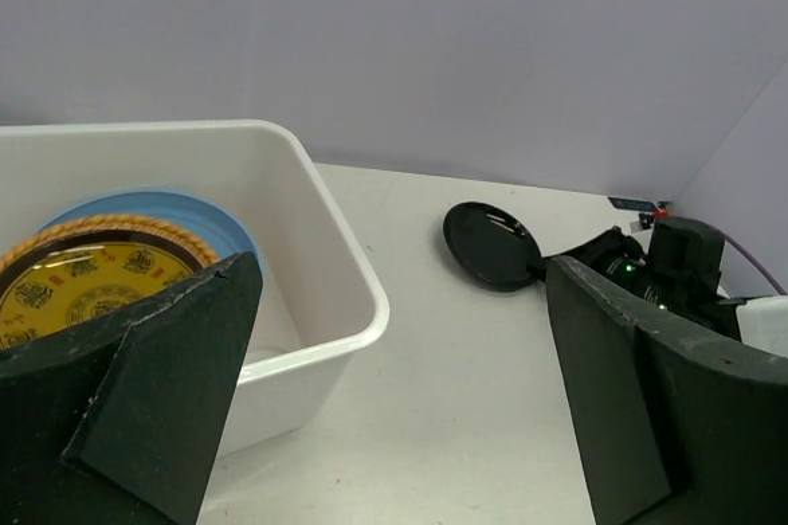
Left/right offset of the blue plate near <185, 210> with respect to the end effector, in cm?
left: 21.5 centimeters
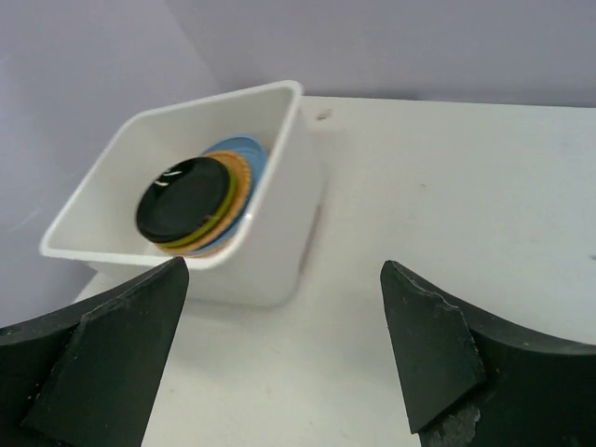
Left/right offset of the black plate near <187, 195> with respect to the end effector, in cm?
left: 15.1 centimeters
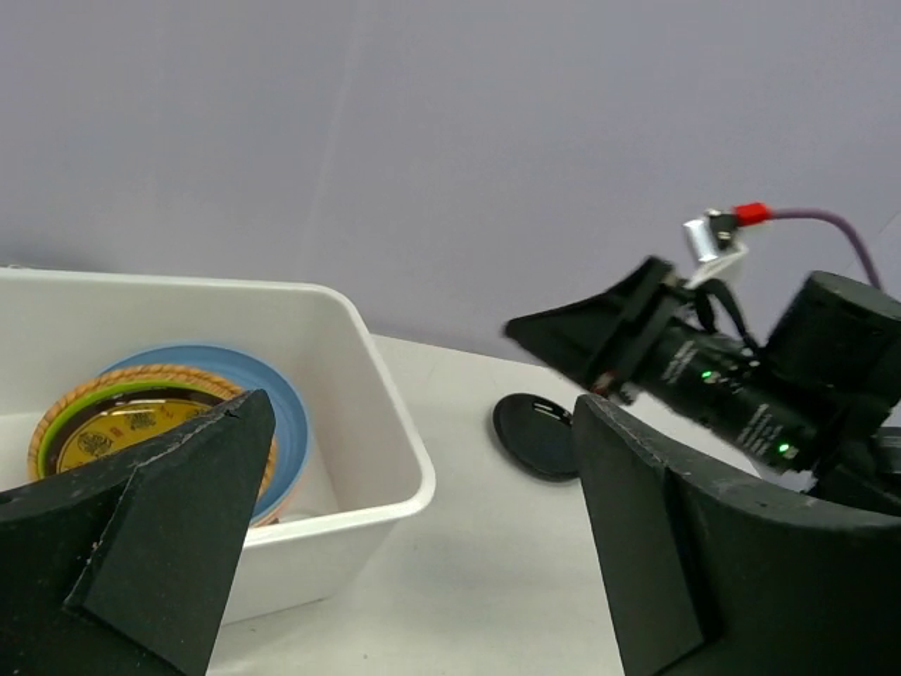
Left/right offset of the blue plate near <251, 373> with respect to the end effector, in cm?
left: 17.5 centimeters
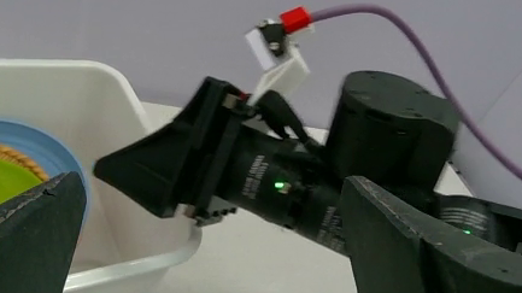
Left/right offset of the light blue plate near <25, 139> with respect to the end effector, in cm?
left: 21.1 centimeters
